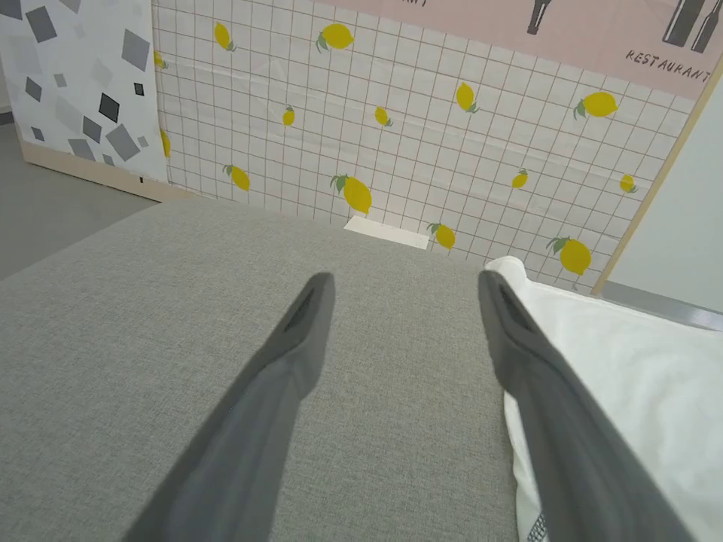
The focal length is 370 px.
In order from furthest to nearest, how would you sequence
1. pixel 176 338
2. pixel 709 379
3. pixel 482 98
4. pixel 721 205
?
pixel 721 205 → pixel 482 98 → pixel 709 379 → pixel 176 338

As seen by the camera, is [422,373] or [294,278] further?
[294,278]

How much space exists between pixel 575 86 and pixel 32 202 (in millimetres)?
1494

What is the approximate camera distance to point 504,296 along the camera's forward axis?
0.10 meters

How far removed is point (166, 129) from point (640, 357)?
3.937 feet

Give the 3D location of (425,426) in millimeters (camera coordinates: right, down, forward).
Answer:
(45, 107, 253)

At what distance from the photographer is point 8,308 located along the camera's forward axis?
304 millimetres

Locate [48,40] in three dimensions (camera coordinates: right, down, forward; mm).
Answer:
(-854, -630, 1009)

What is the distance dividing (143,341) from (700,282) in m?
1.39

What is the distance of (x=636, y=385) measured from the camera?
0.31 m

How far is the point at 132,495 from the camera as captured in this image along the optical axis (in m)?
0.20

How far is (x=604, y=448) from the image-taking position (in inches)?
2.28

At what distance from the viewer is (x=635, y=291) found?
107.7cm

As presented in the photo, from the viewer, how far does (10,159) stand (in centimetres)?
134.8

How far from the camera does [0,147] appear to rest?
1411 millimetres

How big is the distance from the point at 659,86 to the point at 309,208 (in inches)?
34.48

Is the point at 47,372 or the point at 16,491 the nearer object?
the point at 16,491

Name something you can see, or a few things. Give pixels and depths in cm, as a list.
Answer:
- lemon-patterned screen [425, 113]: 83.9 cm
